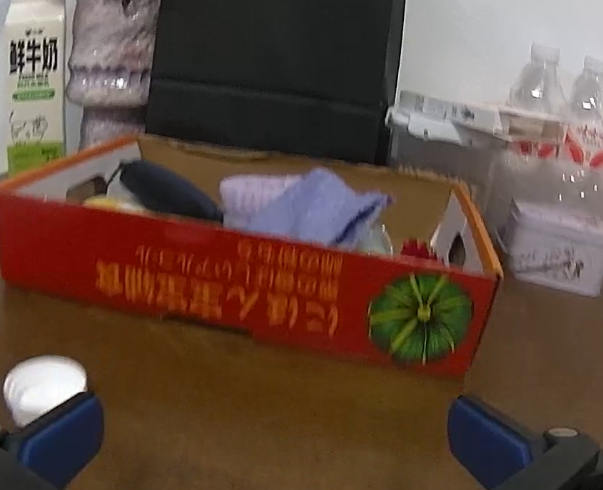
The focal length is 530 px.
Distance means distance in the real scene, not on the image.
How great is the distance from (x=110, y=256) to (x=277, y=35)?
0.293 metres

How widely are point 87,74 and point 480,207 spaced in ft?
1.450

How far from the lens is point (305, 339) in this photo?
30.4 cm

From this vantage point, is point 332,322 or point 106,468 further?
point 332,322

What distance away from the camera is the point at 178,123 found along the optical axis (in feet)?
1.780

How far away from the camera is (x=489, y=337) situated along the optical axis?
35.3 cm

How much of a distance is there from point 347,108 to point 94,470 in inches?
15.23

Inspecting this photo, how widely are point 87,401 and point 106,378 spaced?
6.15 inches

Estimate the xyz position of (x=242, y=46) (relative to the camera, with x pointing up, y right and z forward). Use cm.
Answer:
(19.9, -5.7, 50.2)

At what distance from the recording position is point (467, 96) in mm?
559

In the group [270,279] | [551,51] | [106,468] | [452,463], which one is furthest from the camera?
[551,51]

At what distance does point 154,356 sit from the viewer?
28.5 centimetres

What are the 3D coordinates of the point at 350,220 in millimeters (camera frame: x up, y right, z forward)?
(14, 28, 305)

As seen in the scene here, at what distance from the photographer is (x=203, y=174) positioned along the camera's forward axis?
1.689 feet

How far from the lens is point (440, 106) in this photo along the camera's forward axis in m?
0.468

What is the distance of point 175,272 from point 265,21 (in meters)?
0.302

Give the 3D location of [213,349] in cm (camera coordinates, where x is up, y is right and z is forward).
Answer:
(-6.0, -5.1, 30.0)

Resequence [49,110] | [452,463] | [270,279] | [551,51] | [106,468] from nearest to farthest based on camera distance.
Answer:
[106,468] < [452,463] < [270,279] < [551,51] < [49,110]

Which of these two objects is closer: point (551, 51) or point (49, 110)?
point (551, 51)

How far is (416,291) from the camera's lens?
0.280 metres

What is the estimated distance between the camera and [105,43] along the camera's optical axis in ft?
1.714

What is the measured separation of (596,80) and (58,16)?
1.952ft
